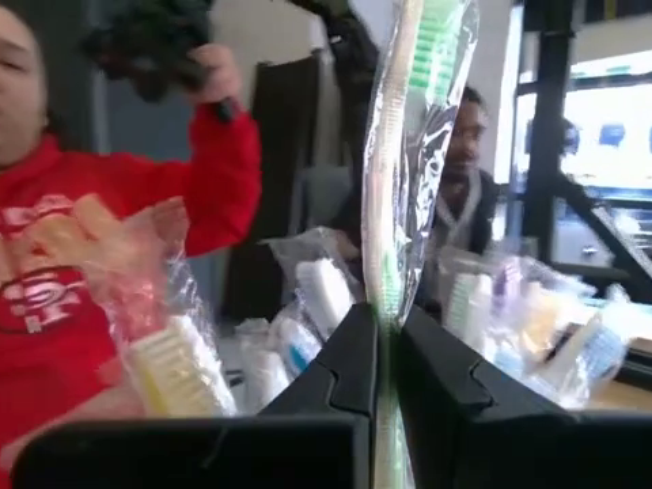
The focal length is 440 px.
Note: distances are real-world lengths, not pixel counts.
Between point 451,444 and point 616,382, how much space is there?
55.4 cm

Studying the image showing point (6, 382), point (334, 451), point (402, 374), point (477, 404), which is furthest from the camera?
point (6, 382)

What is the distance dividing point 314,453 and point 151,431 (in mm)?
13

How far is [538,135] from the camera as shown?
50.9 cm

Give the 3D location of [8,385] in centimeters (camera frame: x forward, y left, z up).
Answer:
(45.2, 31.8, -14.1)

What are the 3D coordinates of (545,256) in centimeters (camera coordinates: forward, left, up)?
(52.3, -26.9, -1.4)

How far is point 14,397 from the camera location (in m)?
0.450

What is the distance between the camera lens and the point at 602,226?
483mm

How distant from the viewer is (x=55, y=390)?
46.2 cm

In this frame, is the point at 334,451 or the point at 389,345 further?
the point at 389,345

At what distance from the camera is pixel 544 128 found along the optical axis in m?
0.505

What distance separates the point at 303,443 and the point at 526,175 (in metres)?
0.556

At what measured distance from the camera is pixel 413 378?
0.259 ft

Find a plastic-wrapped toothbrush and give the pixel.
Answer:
(400, 150)

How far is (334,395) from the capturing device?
62 millimetres

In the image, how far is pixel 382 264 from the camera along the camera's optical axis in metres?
0.104

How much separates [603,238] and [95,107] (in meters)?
1.633

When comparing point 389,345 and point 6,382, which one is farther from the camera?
point 6,382
